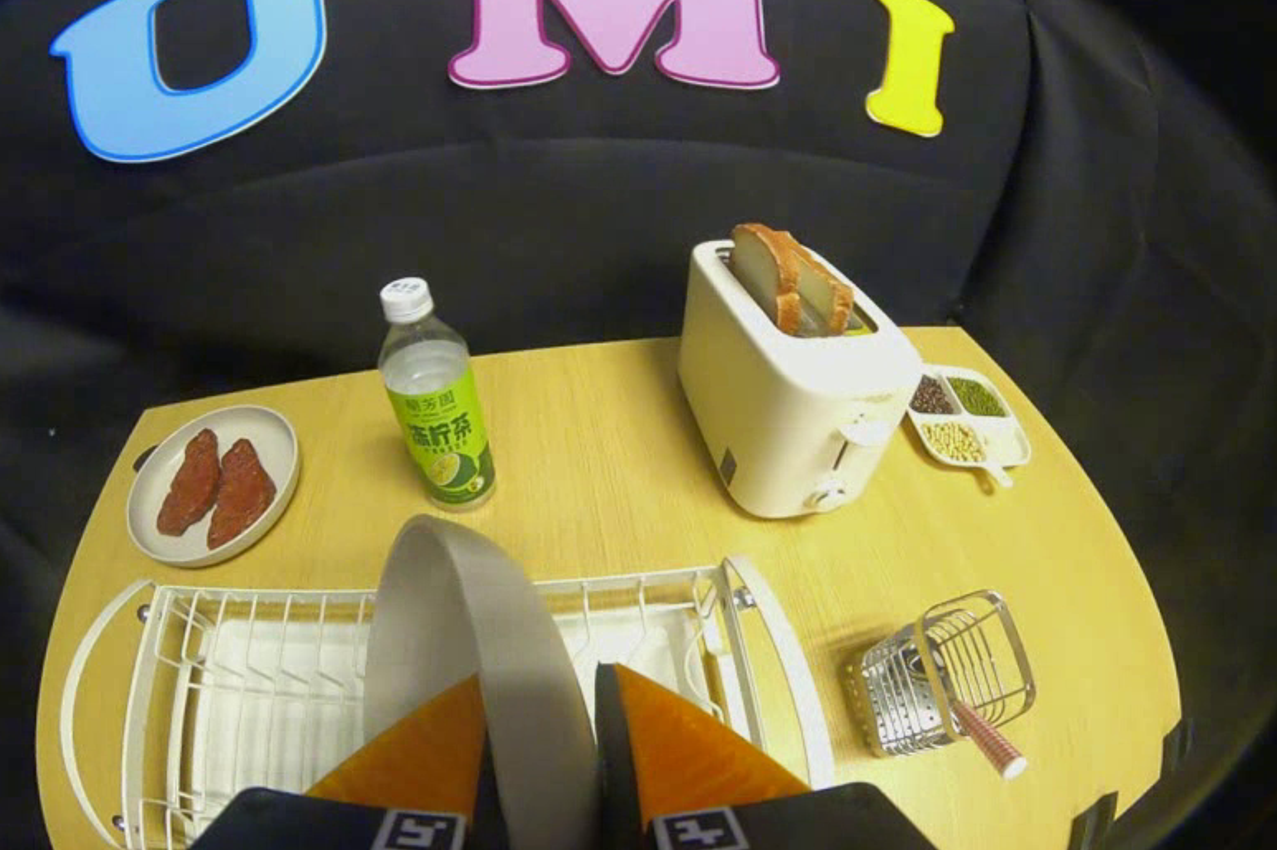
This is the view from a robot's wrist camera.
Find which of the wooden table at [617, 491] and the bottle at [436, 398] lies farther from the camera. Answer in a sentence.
In this photo, of the wooden table at [617, 491] and the bottle at [436, 398], the more distant one is the wooden table.
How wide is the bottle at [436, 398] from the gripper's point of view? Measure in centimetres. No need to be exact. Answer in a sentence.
A gripper closing on the bottle at [436, 398] needs an opening of about 6cm.
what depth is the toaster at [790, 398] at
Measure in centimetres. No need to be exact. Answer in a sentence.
The range from the camera to the toaster at [790, 398] is 31cm.
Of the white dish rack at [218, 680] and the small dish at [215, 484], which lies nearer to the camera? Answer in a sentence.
In the comparison between the white dish rack at [218, 680] and the small dish at [215, 484], the closer to the camera is the white dish rack.
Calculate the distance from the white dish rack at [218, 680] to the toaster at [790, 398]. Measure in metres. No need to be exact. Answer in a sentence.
The distance of the white dish rack at [218, 680] from the toaster at [790, 398] is about 0.46m.
